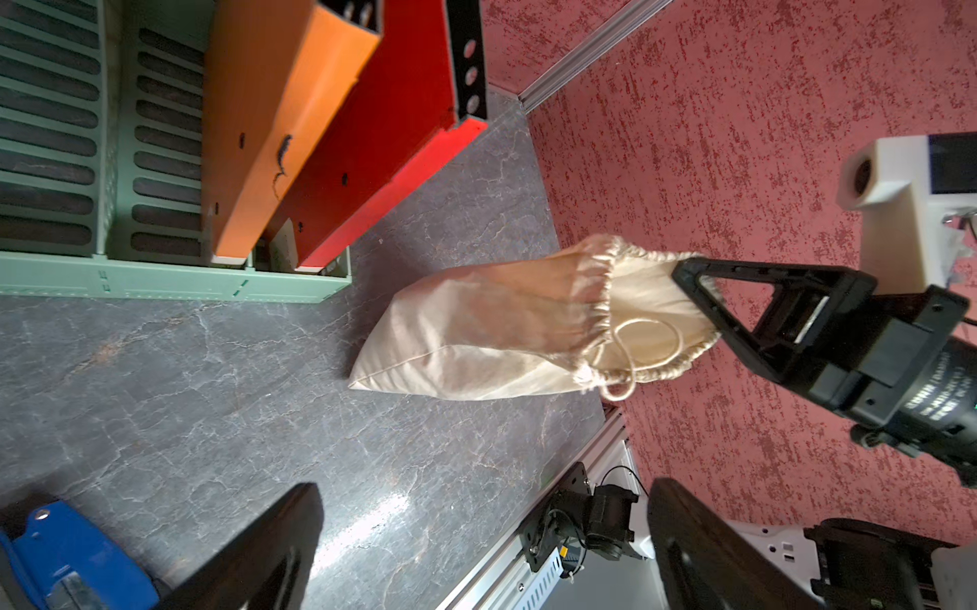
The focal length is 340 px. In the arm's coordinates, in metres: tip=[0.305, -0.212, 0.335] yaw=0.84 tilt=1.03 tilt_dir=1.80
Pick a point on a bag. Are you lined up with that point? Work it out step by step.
Bag: at (585, 318)
Going straight down, the gripper lands at: (241, 445)
Gap right in the picture ≈ 0.123 m
Gap up in the picture ≈ 0.078 m
Picture right, in the arm's axes = (cos(yaw), sin(yaw)) = (cos(0.84), sin(0.84)) = (0.667, 0.745)
Picture up, in the arm's axes = (-sin(yaw), cos(yaw)) = (-0.745, 0.667)
Move = gap right × picture right + gap up × picture up = 0.123 × (0.667, 0.745) + 0.078 × (-0.745, 0.667) = (0.024, 0.144) m
New position = tip + move = (0.305, -0.212) + (0.024, 0.144) = (0.329, -0.068) m
Distance to move = √(0.024² + 0.144²) = 0.146 m
Lined up (within 0.02 m)? 0.146 ≥ 0.02, so no
